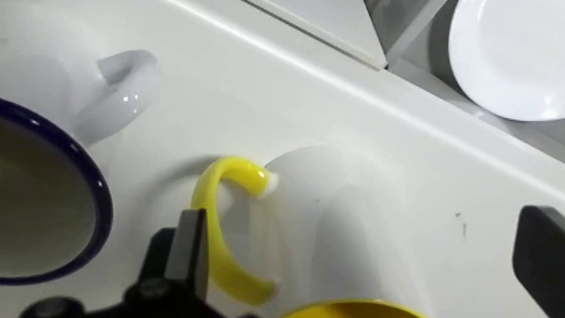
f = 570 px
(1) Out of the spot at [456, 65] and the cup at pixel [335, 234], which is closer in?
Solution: the cup at pixel [335, 234]
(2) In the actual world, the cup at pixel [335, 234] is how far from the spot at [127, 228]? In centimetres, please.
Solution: 13.1 cm
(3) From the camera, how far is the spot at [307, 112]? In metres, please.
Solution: 0.275 m
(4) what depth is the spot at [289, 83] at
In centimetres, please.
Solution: 26.5 cm
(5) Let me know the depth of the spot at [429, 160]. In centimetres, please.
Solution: 29.8 cm
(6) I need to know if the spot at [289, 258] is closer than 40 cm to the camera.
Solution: yes
